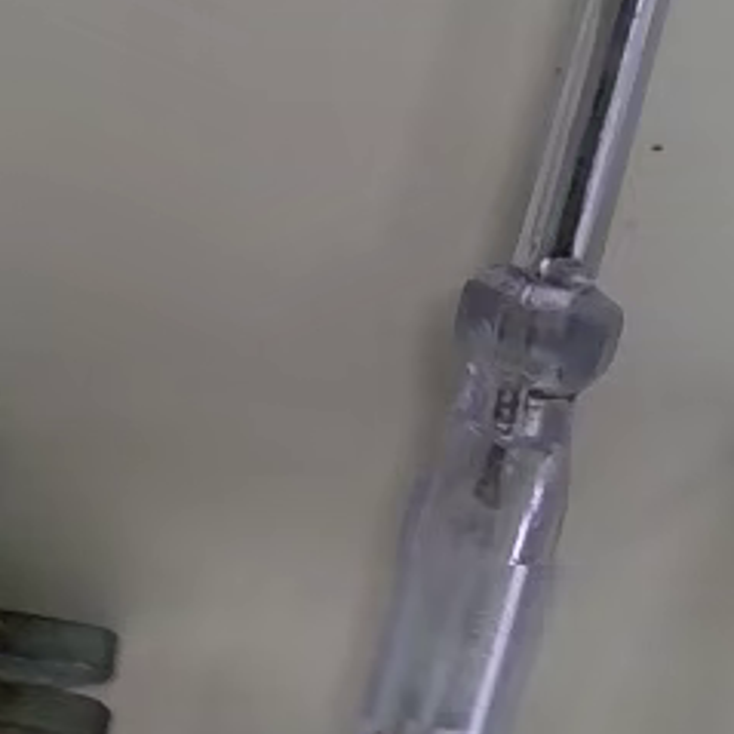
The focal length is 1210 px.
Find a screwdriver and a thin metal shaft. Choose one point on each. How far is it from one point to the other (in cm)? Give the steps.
Screwdriver: at (538, 327), depth ≈ 9.8 cm
Thin metal shaft: at (588, 158), depth ≈ 9.5 cm
Difference in the image plane ≈ 1.4 cm
Depth difference = 9.8 − 9.5 = 0.3 cm
Distance = √(difference in the image plane² + depth difference²) = √(1.4² + 0.3²) = 1.4 cm
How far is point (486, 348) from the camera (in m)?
0.10
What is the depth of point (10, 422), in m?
0.10
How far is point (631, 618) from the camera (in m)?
0.10
